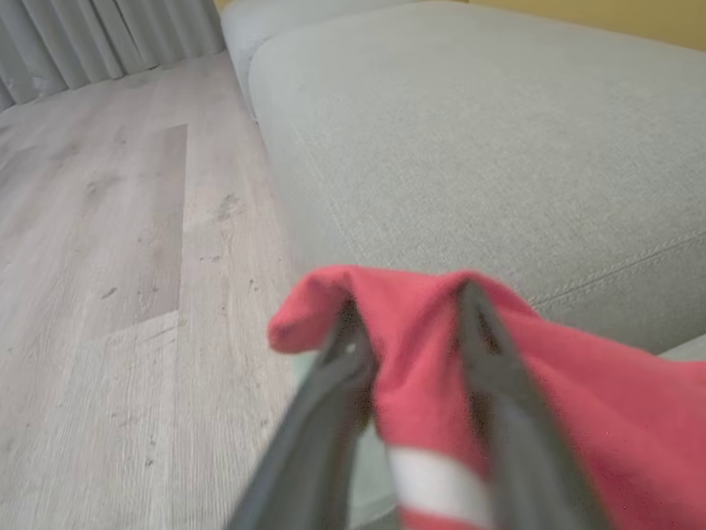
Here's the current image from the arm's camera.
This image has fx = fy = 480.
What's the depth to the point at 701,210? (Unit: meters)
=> The camera is 0.318 meters from the point at 701,210.
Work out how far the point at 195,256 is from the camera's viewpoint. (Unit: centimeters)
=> About 108.1 centimeters from the camera.
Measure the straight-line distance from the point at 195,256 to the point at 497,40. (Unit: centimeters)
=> 75.3 centimeters
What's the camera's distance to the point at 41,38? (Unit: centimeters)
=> Depth: 272.2 centimeters.
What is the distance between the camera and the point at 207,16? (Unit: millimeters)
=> Around 2865 millimeters.
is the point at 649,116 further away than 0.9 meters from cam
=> No.
